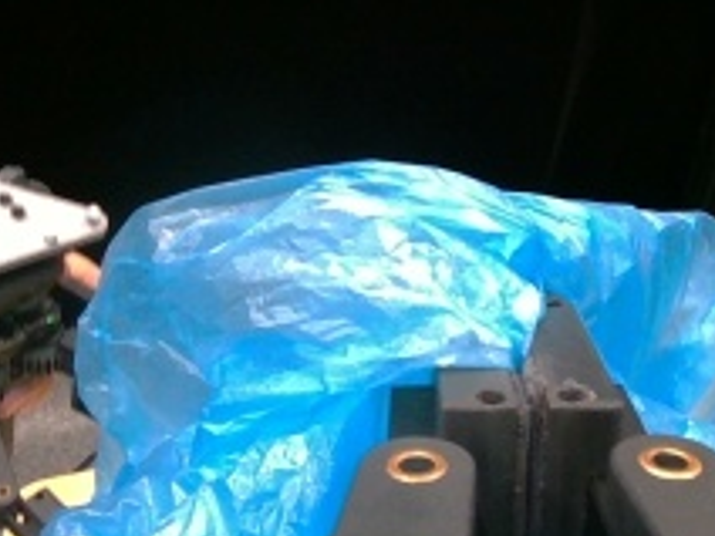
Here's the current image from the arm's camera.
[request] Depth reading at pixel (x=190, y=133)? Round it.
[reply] ~4ft.
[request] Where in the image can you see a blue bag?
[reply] (x=359, y=321)
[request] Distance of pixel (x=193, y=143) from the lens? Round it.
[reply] ~4ft.
